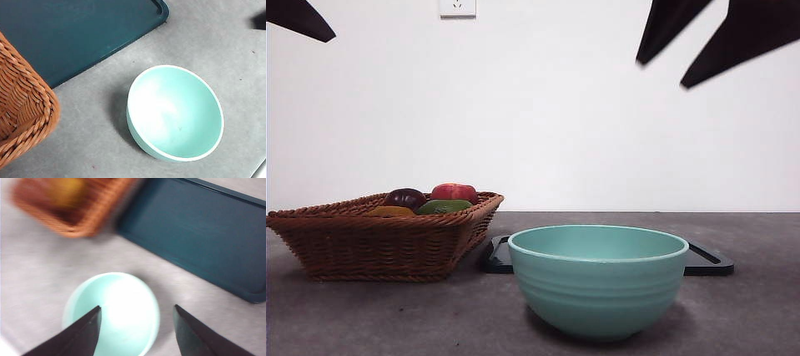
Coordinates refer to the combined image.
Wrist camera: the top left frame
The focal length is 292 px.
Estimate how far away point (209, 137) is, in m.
0.369
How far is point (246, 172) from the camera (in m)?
0.404
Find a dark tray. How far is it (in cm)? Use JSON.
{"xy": [69, 19], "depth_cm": 39.6}
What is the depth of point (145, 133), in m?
0.372
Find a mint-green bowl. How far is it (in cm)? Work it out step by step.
Location: (175, 113)
Opposite edges: (125, 113), (222, 113)
Span in the image = 222 - 125 = 97 px
Physical span ~ 12.2 cm
Distance from the camera = focal length * physical span / span in the image = 292 * 12.2 / 97 = 36.7 cm
